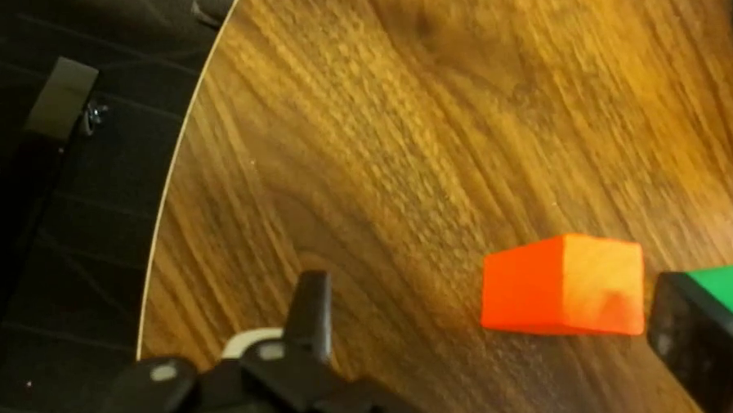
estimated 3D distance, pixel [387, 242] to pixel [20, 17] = 130.8 centimetres
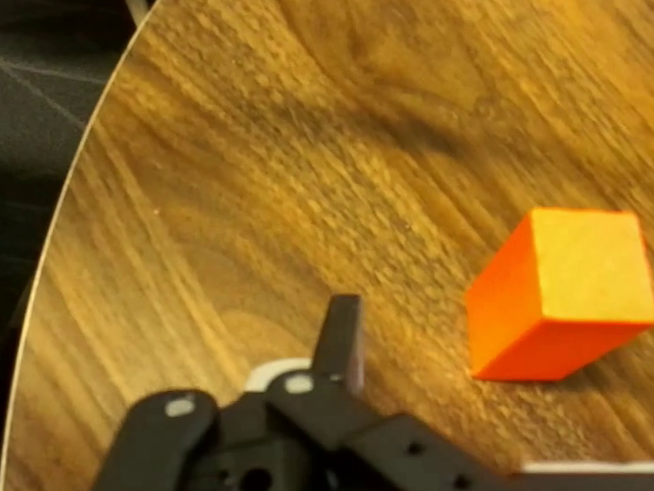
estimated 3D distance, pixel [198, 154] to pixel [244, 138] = 1.6 centimetres
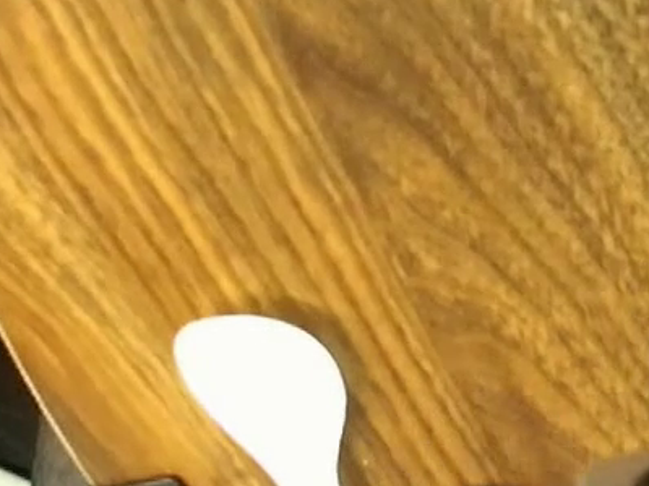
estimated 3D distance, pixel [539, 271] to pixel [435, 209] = 2.7 centimetres
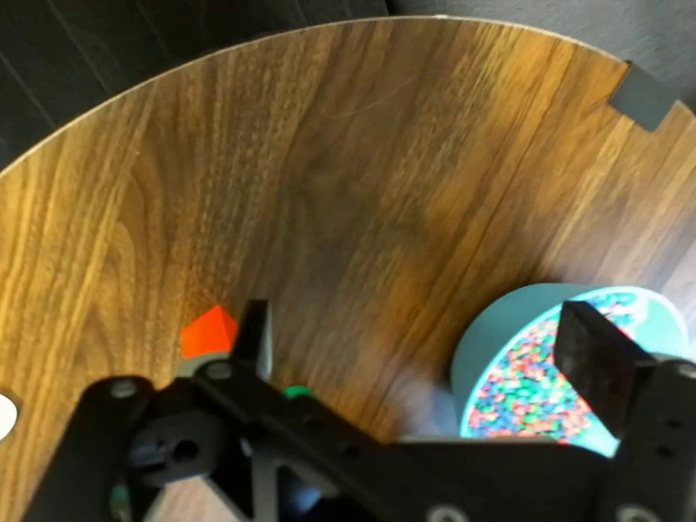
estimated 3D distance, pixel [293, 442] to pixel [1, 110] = 130.8 centimetres
